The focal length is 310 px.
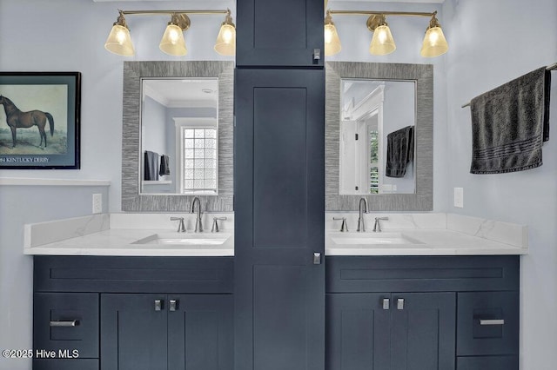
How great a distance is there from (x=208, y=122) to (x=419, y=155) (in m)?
1.43

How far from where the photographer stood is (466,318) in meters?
1.47

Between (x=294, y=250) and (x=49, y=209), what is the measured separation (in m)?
1.30

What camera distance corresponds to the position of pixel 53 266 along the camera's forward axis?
1.46m

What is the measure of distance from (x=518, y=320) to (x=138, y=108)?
96.7 inches

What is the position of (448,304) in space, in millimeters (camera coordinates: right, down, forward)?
(820, 577, 1471)

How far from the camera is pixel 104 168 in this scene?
204 centimetres

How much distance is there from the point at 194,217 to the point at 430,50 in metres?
1.84

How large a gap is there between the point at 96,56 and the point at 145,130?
59cm

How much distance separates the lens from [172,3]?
205cm

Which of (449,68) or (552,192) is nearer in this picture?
(552,192)

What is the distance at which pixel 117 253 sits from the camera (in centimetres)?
144

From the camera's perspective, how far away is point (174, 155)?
202cm

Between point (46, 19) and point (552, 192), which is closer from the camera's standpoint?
point (552, 192)

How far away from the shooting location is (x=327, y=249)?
1448mm

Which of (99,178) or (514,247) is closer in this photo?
(514,247)

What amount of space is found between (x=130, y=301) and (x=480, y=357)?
5.59 feet

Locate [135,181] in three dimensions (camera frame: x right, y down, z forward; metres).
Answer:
(-0.95, -0.02, 2.03)

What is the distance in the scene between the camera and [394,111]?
2051 mm

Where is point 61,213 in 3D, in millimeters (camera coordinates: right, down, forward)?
(-1193, 155, 1677)

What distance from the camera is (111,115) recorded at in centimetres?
203
